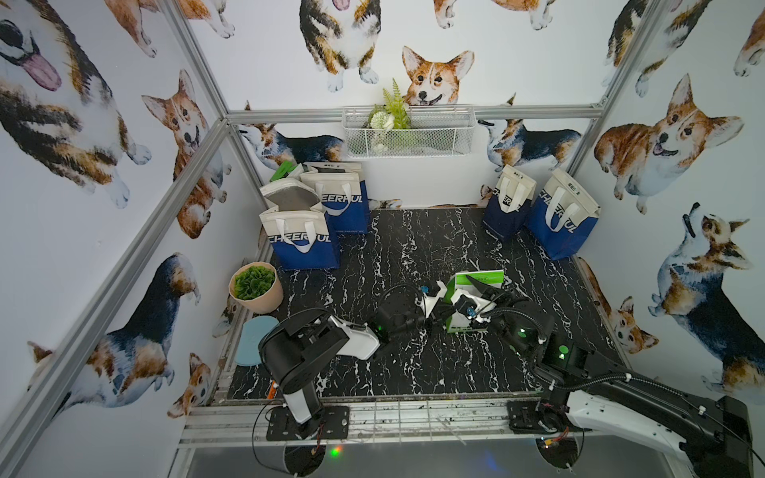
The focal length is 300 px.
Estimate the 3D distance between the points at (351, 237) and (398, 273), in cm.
24.3
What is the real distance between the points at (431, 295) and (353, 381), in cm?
34.8
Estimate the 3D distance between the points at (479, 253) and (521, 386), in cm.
44.9
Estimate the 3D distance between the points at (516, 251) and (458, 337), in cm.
40.7
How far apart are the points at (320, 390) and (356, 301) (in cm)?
27.3
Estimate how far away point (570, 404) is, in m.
0.638
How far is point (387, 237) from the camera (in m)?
1.146
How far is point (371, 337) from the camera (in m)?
0.648
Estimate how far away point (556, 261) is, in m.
1.068
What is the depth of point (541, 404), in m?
0.677
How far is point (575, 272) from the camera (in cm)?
104.6
